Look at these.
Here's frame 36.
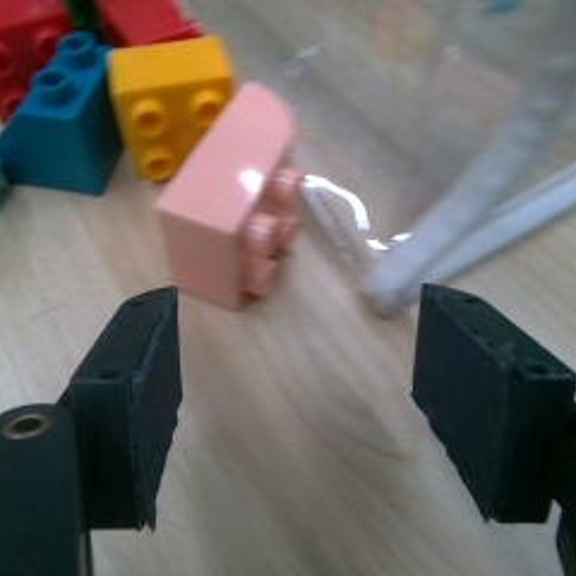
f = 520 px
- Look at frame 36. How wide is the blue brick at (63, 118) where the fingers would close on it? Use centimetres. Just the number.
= 2.9
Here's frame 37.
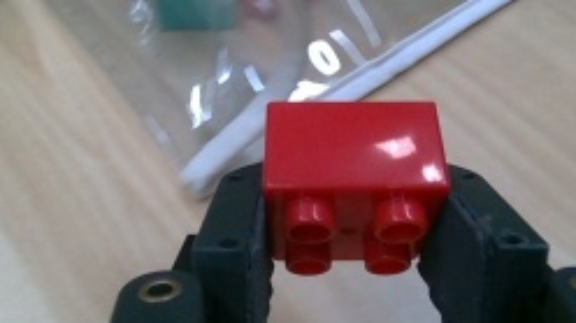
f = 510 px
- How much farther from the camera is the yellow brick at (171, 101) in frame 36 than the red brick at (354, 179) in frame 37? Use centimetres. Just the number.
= 5.8
